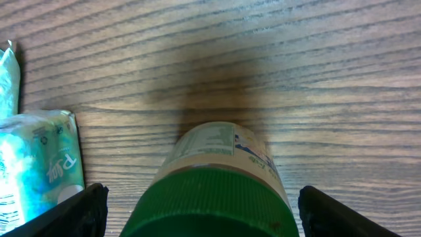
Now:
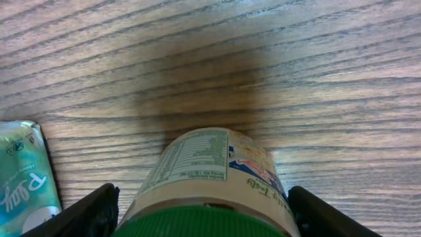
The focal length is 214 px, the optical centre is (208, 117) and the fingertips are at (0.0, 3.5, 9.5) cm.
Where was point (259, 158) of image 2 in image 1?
[259, 146]
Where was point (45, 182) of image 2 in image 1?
[75, 163]
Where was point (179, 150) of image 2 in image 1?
[195, 136]
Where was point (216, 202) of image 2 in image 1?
[226, 167]
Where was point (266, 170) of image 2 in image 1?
[264, 154]
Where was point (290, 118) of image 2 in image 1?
[286, 117]
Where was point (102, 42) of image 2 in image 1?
[134, 47]
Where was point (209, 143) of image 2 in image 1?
[219, 131]
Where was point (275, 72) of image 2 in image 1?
[274, 78]
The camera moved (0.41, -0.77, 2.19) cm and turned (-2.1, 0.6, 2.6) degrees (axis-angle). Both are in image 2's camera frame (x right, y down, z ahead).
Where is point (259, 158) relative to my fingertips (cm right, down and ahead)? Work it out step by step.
Same point in image 1: (259, 146)
Lens distortion: small
Corrected for the turn = (259, 146) rotated by (2.1, -0.6, -2.6) degrees = (258, 136)
Disparity in y = 136 - 158 = -22 px
Pixels from centre = 136 - 117 = 19 px
Depth = (focal length * move down - pixels from centre * move ahead) / disparity = (214 * (-0.77) - 19 * 2.19) / (-22) = (-164.78 - 41.61) / (-22) = -206.39 / (-22) = 9.4 cm
Right of the camera = (x - centre x) * depth / focal length = (259 - 208) * 9.4 / 214 = 2.2 cm
Down from the camera = (y - centre y) * depth / focal length = (158 - 117) * 9.4 / 214 = 1.8 cm
From the fingertips = (right, down, depth) - fingertips = (2.2, 1.8, 9.4) - (0.0, 3.5, 9.5) = (2.2, -1.7, -0.1) cm
Between the fingers? maybe
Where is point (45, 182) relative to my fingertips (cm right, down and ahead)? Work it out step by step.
Same point in image 1: (75, 163)
Lens distortion: small
Corrected for the turn = (75, 163) rotated by (2.1, -0.6, -2.6) degrees = (75, 161)
Disparity in x = 75 - 45 = 30 px
Pixels from centre = 75 - 208 = -133 px
Depth = (focal length * move right - pixels from centre * move ahead) / disparity = (214 * 0.41 - (-133) * 2.19) / 30 = (87.74 - (-291.27)) / 30 = 379.01 / 30 = 12.6 cm
Right of the camera ≈ -9.8 cm
Down from the camera ≈ 3.9 cm
From the fingertips = (right, down, depth) - fingertips = (-9.8, 3.9, 12.6) - (0.0, 3.5, 9.5) = (-9.8, 0.4, 3.1) cm
Between the fingers? no
